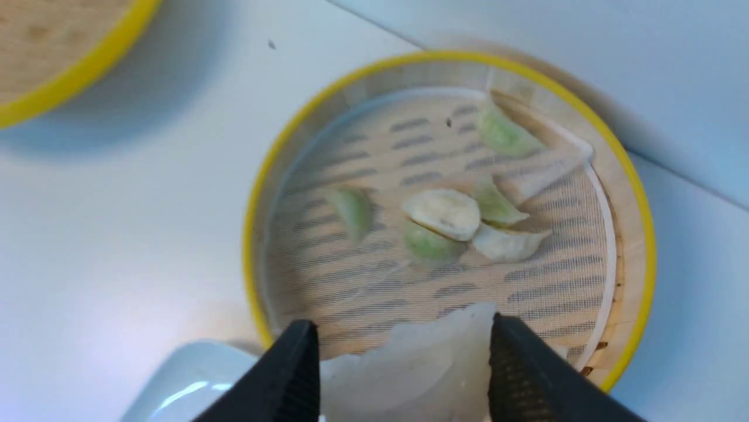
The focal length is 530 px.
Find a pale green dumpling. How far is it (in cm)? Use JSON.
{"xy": [505, 136], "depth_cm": 36.0}
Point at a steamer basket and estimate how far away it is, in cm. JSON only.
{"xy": [381, 136], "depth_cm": 38.7}
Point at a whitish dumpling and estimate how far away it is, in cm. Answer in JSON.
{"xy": [440, 208], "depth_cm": 35.4}
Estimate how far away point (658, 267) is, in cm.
38.3
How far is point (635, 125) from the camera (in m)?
0.367
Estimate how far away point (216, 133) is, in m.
0.432
